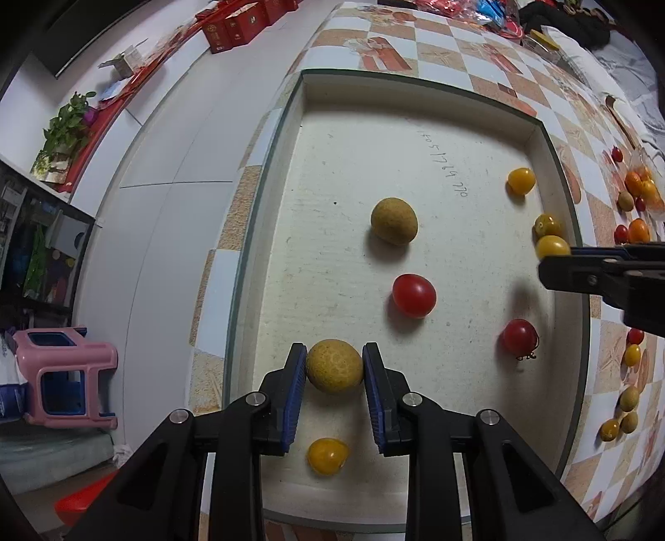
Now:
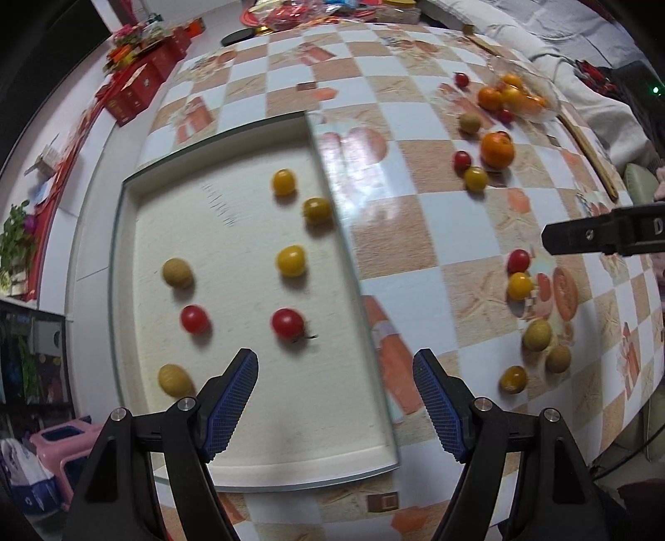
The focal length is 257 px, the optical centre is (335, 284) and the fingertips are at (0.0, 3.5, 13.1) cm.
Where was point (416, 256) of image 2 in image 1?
[591, 305]
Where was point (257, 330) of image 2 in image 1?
[478, 333]
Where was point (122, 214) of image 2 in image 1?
[292, 109]
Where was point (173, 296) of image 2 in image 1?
[368, 249]
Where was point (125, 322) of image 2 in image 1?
[263, 258]
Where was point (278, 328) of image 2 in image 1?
[512, 341]
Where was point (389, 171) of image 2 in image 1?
[582, 217]
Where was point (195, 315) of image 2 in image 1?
[425, 290]
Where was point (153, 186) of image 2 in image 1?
[338, 97]
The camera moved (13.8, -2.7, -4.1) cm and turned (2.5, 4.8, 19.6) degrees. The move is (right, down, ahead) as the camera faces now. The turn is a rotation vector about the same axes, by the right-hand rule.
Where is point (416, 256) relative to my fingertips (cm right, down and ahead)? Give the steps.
In image 1: (591, 305)
Lens distortion: too large to triangulate
Depth by eye ≈ 19.3 cm
Right of the camera ≈ 6.4 cm
Down from the camera ≈ -2.1 cm
Offset = (right, down, depth) − fingertips = (6.4, -2.1, 19.3) − (0.0, 3.5, 13.1) = (6.4, -5.6, 6.2) cm
Between the fingers? no
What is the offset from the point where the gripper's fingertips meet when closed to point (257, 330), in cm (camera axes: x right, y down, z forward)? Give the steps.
In image 1: (478, 333)
Lens distortion: too large to triangulate
Depth by eye ≈ 18.1 cm
Right of the camera ≈ -5.7 cm
Down from the camera ≈ 3.4 cm
Offset = (right, down, depth) − fingertips = (-5.7, 3.4, 18.1) − (0.0, 3.5, 13.1) = (-5.7, -0.1, 5.0) cm
Between the fingers? no
